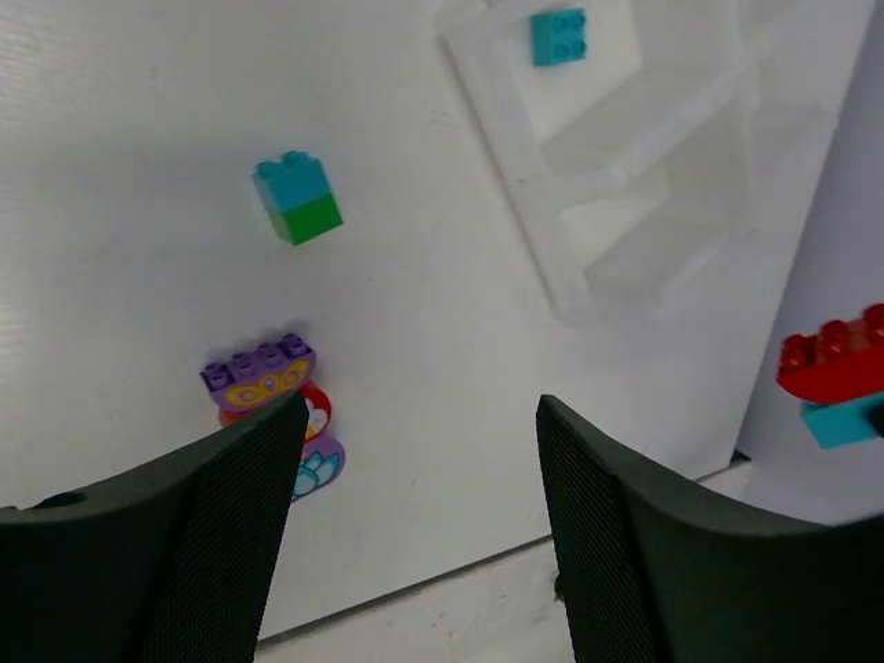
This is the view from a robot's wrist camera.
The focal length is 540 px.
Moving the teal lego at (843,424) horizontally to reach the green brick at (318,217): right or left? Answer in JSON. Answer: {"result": "left"}
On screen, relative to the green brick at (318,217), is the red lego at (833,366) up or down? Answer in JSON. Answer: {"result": "down"}
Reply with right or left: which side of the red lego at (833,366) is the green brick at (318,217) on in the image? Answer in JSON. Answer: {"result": "left"}
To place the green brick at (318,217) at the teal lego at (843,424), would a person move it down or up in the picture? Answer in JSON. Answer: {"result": "down"}
